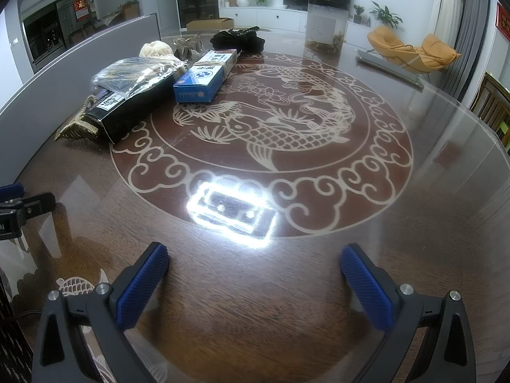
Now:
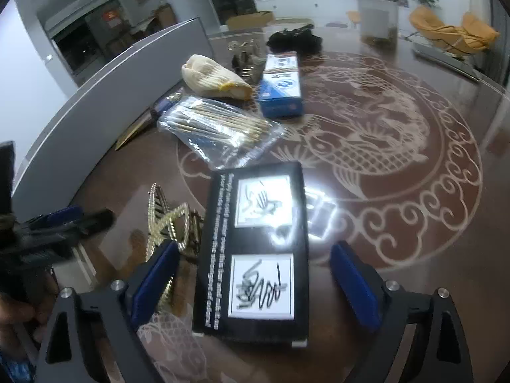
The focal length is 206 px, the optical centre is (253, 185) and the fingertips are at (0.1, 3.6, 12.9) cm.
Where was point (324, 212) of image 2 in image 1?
[231, 181]
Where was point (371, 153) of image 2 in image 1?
[287, 133]
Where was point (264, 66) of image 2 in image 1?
[198, 60]
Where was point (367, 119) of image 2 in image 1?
[290, 106]
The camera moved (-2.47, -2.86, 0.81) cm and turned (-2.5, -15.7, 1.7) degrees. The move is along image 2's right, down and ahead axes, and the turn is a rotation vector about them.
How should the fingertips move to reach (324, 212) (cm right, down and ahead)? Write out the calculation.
In image 1: (231, 181)
Lens distortion: small
Without the rotation = (231, 181) rotated by (2.5, 15.7, -1.7) degrees = (288, 172)
Shift in y = 172 - 212 = -40 px
Pixels from centre = 172 - 185 = -13 px
Depth = (focal length * move down - pixels from centre * move ahead) / shift = (206 * (-2.86) - (-13) * 0.81) / (-40) = (-589.16 - (-10.53)) / (-40) = -578.63 / (-40) = 14.5 cm
Right of the camera ~ 5.2 cm
Down from the camera ~ 2.0 cm
Offset = (right, down, depth) - fingertips = (5.2, 2.0, 14.5) - (0.1, 3.6, 12.9) = (5.1, -1.6, 1.6) cm
If I closed now, would that point be between the fingertips? no
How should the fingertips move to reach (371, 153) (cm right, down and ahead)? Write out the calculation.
In image 1: (287, 133)
Lens distortion: too large to triangulate
Estimated depth ~ 15.7 cm
Right of the camera ~ 10.2 cm
Down from the camera ~ -2.8 cm
Offset = (right, down, depth) - fingertips = (10.2, -2.8, 15.7) - (0.1, 3.6, 12.9) = (10.1, -6.4, 2.8) cm
If I closed now, would that point be between the fingertips? no
